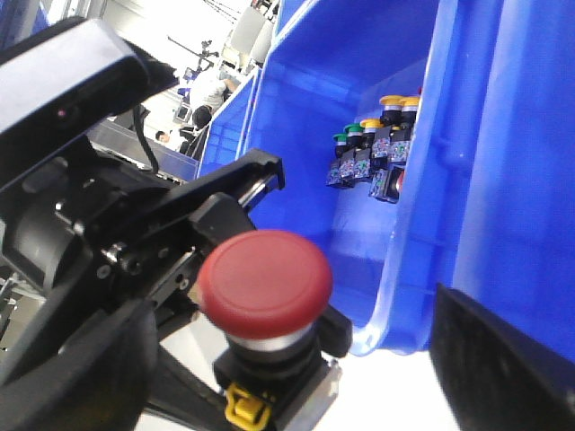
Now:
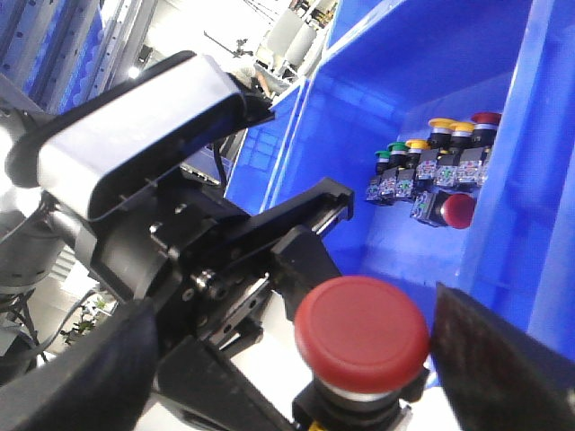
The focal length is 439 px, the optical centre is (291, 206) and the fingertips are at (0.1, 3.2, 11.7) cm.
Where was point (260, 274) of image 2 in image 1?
[186, 248]
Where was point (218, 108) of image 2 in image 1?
[111, 72]
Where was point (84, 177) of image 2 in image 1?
out of view
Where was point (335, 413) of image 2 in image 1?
[250, 370]
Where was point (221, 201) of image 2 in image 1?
[140, 178]
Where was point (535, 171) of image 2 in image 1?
[462, 127]
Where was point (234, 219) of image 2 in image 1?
[148, 191]
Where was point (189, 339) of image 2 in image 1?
[100, 315]
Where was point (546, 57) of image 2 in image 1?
[465, 14]
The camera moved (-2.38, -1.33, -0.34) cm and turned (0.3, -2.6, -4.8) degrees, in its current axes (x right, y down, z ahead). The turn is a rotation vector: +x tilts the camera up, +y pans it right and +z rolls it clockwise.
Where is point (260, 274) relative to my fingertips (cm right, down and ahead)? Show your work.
In image 1: (186, 248)
Lens distortion: small
Corrected for the turn = (186, 248) rotated by (-0.3, 2.6, 4.8) degrees = (204, 242)
Parallax in x = 204 - 260 = -56 px
Pixels from centre = 204 - 291 = -87 px
Depth = (focal length * move right - pixels from centre * move ahead) / parallax = (439 * (-2.38) - (-87) * (-0.34)) / (-56) = (-1044.82 - 29.58) / (-56) = -1074.4 / (-56) = 19.2 cm
Right of the camera = (x - centre x) * depth / focal length = (260 - 291) * 19.2 / 439 = -1.4 cm
Down from the camera = (y - centre y) * depth / focal length = (274 - 206) * 19.2 / 439 = 3.0 cm
Offset = (right, down, depth) - fingertips = (-1.4, 3.0, 19.2) - (0.1, 3.2, 11.7) = (-1.5, -0.2, 7.5) cm
Between the fingers? no
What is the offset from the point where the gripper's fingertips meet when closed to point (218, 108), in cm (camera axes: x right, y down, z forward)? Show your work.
In image 1: (111, 72)
Lens distortion: small
Corrected for the turn = (111, 72) rotated by (-0.3, 2.6, 4.8) degrees = (146, 63)
Parallax in x = 146 - 218 = -72 px
Pixels from centre = 146 - 291 = -145 px
Depth = (focal length * move right - pixels from centre * move ahead) / parallax = (439 * (-2.38) - (-145) * (-0.34)) / (-72) = (-1044.82 - 49.3) / (-72) = -1094.12 / (-72) = 15.2 cm
Right of the camera = (x - centre x) * depth / focal length = (218 - 291) * 15.2 / 439 = -2.5 cm
Down from the camera = (y - centre y) * depth / focal length = (108 - 206) * 15.2 / 439 = -3.4 cm
Offset = (right, down, depth) - fingertips = (-2.5, -3.4, 15.2) - (0.1, 3.2, 11.7) = (-2.6, -6.6, 3.5) cm
Between the fingers? no
